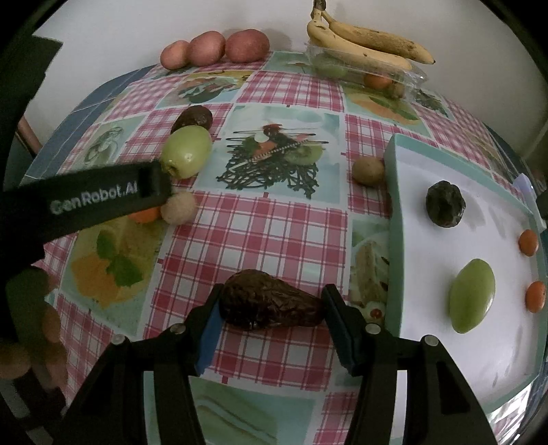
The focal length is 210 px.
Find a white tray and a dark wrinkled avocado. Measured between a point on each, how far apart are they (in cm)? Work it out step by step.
White tray: at (397, 205), depth ≈ 12.1 cm
Dark wrinkled avocado: at (271, 301), depth ≈ 10.0 cm
Offset in the image plane ≈ 9.9 cm
Depth offset = 12.1 − 10.0 = 2.1 cm
Straight-line distance = √(offset in the image plane² + depth offset²) = √(9.9² + 2.1²) = 10.1 cm
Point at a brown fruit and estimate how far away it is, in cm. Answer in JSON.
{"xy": [368, 170], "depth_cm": 14.3}
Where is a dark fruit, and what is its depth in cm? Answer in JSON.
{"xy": [445, 204], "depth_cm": 11.8}
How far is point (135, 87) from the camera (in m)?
0.271
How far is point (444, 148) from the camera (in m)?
0.178
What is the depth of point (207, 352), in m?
0.073
